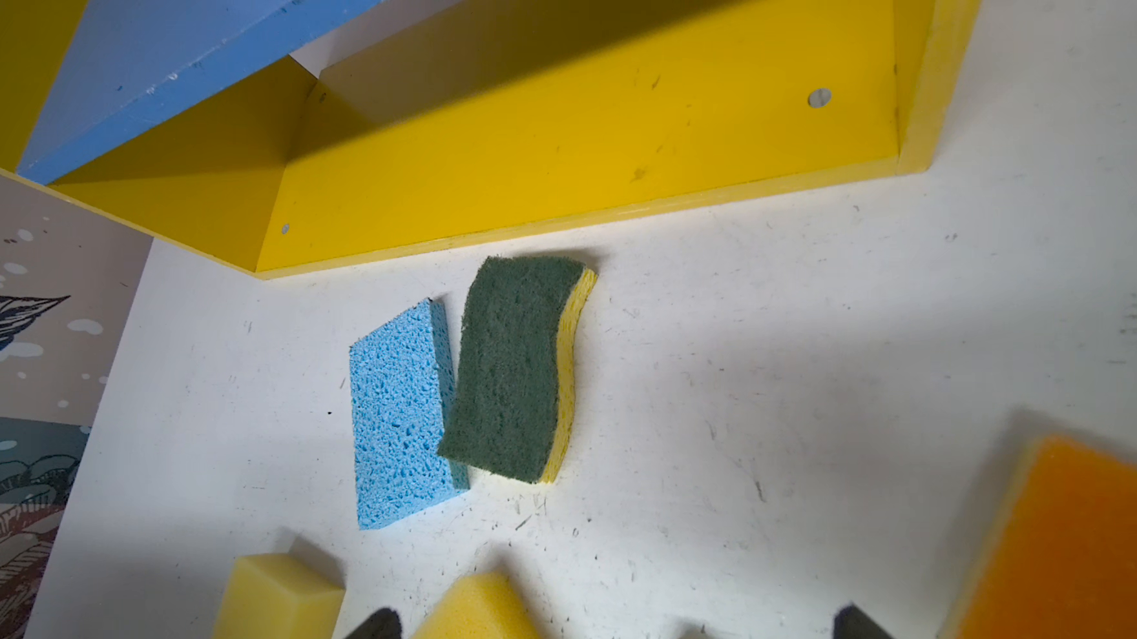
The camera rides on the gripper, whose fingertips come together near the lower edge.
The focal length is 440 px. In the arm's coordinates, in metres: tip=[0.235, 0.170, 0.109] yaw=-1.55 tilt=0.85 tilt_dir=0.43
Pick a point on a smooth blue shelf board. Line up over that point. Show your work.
Smooth blue shelf board: pixel (157, 55)
Going straight down, the gripper lands at: (719, 583)
Offset right in the picture ≈ -0.209 m
Offset up in the picture ≈ 0.208 m
Picture right, in the arm's axes = (cos(yaw), sin(yaw)) = (cos(-1.55), sin(-1.55)) = (0.021, -1.000)
Picture up, in the arm's axes = (-sin(yaw), cos(yaw)) = (1.000, 0.021)
Move = offset right × picture right + offset up × picture up = -0.209 × (0.021, -1.000) + 0.208 × (1.000, 0.021) = (0.204, 0.213) m
Target = tip + move = (0.235, 0.170) + (0.204, 0.213) = (0.439, 0.383) m
Length of the move = √(0.204² + 0.213²) = 0.295 m
Already lined up (within 0.02 m)? 0.295 ≥ 0.02, so no
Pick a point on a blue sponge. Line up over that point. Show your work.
Blue sponge: pixel (402, 385)
Going straight down, the gripper lands at: (719, 583)
Offset right in the picture ≈ -0.187 m
Offset up in the picture ≈ 0.098 m
Picture right, in the arm's axes = (cos(yaw), sin(yaw)) = (cos(-1.55), sin(-1.55)) = (0.021, -1.000)
Picture up, in the arm's axes = (-sin(yaw), cos(yaw)) = (1.000, 0.021)
Move = offset right × picture right + offset up × picture up = -0.187 × (0.021, -1.000) + 0.098 × (1.000, 0.021) = (0.094, 0.189) m
Target = tip + move = (0.235, 0.170) + (0.094, 0.189) = (0.329, 0.359) m
Length of the move = √(0.094² + 0.189²) = 0.211 m
Already lined up (within 0.02 m)? 0.211 ≥ 0.02, so no
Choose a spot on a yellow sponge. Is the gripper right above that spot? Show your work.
Yellow sponge: pixel (281, 603)
Going straight down, the gripper lands at: (719, 583)
Offset right in the picture ≈ -0.252 m
Offset up in the picture ≈ -0.022 m
Picture right, in the arm's axes = (cos(yaw), sin(yaw)) = (cos(-1.55), sin(-1.55)) = (0.021, -1.000)
Picture up, in the arm's axes = (-sin(yaw), cos(yaw)) = (1.000, 0.021)
Move = offset right × picture right + offset up × picture up = -0.252 × (0.021, -1.000) + (-0.022) × (1.000, 0.021) = (-0.027, 0.252) m
Target = tip + move = (0.235, 0.170) + (-0.027, 0.252) = (0.208, 0.422) m
Length of the move = √((-0.027)² + 0.252²) = 0.253 m
Lined up (within 0.02 m)? 0.253 ≥ 0.02, so no
